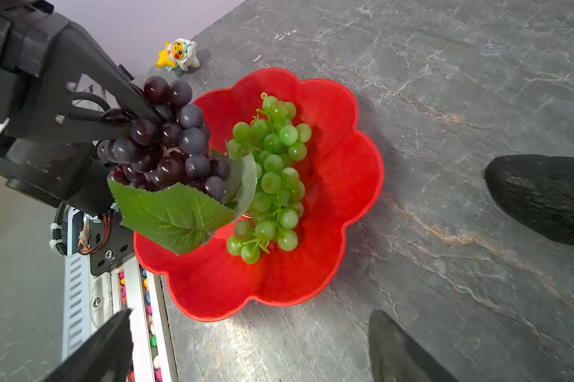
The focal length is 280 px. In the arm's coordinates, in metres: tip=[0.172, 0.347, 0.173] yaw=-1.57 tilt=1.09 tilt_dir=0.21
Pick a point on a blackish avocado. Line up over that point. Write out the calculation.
Blackish avocado: pixel (572, 197)
Where the gripper would land: (321, 346)
Error right in the picture ≈ 0.172 m
Error up in the picture ≈ 0.068 m
Picture right, in the arm's axes = (cos(yaw), sin(yaw)) = (cos(-1.57), sin(-1.57)) = (0.001, -1.000)
Picture up, in the arm's axes = (-sin(yaw), cos(yaw)) = (1.000, 0.001)
Move = error right × picture right + error up × picture up = 0.172 × (0.001, -1.000) + 0.068 × (1.000, 0.001) = (0.068, -0.172) m
Target = tip + move = (0.172, 0.347) + (0.068, -0.172) = (0.240, 0.175) m
Length of the move = √(0.068² + (-0.172)²) = 0.185 m
Already lined up (within 0.02 m)? 0.185 ≥ 0.02, so no
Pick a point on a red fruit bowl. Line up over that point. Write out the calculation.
Red fruit bowl: pixel (213, 282)
Where the gripper would land: (321, 346)
Error right in the picture ≈ -0.086 m
Error up in the picture ≈ 0.048 m
Picture right, in the arm's axes = (cos(yaw), sin(yaw)) = (cos(-1.57), sin(-1.57)) = (0.001, -1.000)
Picture up, in the arm's axes = (-sin(yaw), cos(yaw)) = (1.000, 0.001)
Move = error right × picture right + error up × picture up = -0.086 × (0.001, -1.000) + 0.048 × (1.000, 0.001) = (0.048, 0.086) m
Target = tip + move = (0.172, 0.347) + (0.048, 0.086) = (0.220, 0.433) m
Length of the move = √(0.048² + 0.086²) = 0.098 m
Already lined up (within 0.02 m)? 0.098 ≥ 0.02, so no
